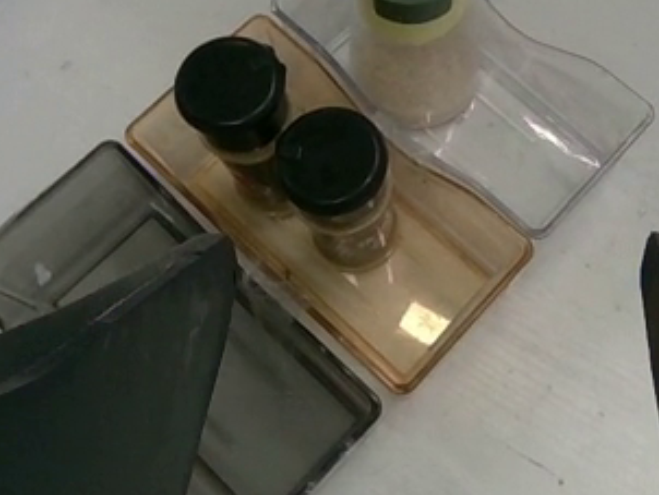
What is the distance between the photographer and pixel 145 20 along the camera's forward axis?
1.489 ft

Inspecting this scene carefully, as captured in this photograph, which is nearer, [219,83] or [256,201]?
[219,83]

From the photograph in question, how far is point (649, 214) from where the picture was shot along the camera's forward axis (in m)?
0.399

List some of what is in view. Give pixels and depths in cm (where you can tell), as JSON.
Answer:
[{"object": "amber bin", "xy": [430, 284], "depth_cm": 40.2}, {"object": "clear bin", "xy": [537, 140]}, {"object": "smoky grey bin", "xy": [267, 413], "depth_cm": 39.6}]

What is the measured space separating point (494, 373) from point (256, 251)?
0.124 meters

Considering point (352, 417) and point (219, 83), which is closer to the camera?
point (219, 83)

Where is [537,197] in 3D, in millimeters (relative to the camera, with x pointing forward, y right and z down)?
(407, 101, -24)

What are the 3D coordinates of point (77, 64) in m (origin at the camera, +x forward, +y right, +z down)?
(0.451, -0.126, -0.094)

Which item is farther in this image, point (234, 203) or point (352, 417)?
point (234, 203)

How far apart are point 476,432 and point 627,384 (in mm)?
72

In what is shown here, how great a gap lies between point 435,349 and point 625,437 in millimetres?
94

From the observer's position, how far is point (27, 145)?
443 mm

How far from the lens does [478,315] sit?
0.389 metres

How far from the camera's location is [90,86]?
1.468 feet

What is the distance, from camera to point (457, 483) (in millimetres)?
380

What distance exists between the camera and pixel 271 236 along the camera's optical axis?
415mm

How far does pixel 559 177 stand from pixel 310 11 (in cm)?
15.5

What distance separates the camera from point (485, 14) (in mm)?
434
